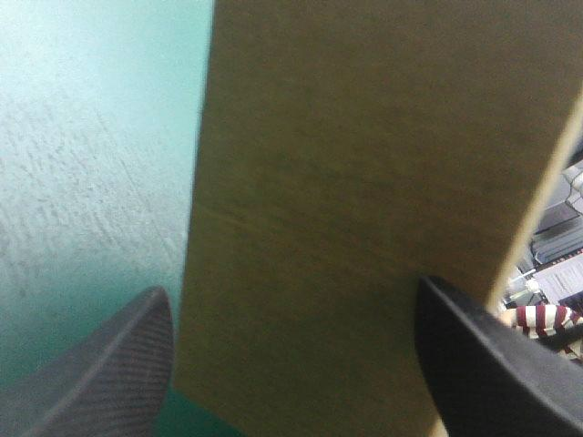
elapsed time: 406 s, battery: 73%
Prompt: Which one is deeper in the image, the brown panel at (364, 201) or the point at (454, 309)?
Response: brown panel at (364, 201)

Prompt: Could you estimate how far the point at (344, 340) is from the camera in inches? No need to be exact. Digits only.
Response: 5

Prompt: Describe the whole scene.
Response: A large brown, flat-faced object fills the middle of the view, with a speckled teal surface to its left. Two dark, out-of-focus gripper fingers reach in from the bottom. On the right edge there are some grey items and something with dark red and cream stripes.

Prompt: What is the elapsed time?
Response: 406 s

Prompt: Is the point at (141, 370) in front of the point at (74, 71), as seen from the camera? Reply YES or NO.
Response: YES

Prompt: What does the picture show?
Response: A flat-faced brown object is seen close up against a teal surface, with two dark, blurry gripper fingers at the bottom edge.

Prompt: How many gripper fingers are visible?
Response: Two gripper fingers are visible.

Prompt: Which is the more faraway one, the point at (298, 165) or the point at (530, 166)?
Response: point at (298, 165)

